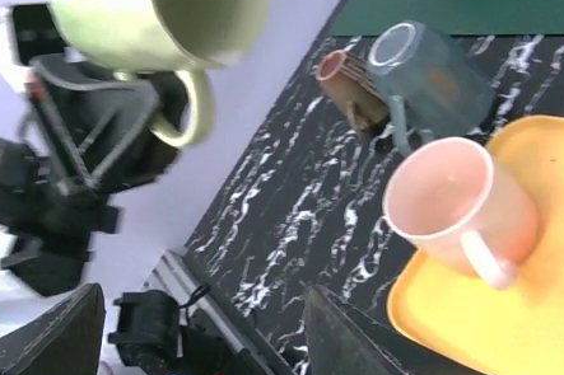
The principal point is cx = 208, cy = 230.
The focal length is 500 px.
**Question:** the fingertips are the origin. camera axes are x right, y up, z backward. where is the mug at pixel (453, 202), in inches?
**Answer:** 8.3, 1.7, -10.7

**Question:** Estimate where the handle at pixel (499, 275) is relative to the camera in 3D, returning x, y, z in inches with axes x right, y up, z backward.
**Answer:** 7.5, -1.2, -12.8

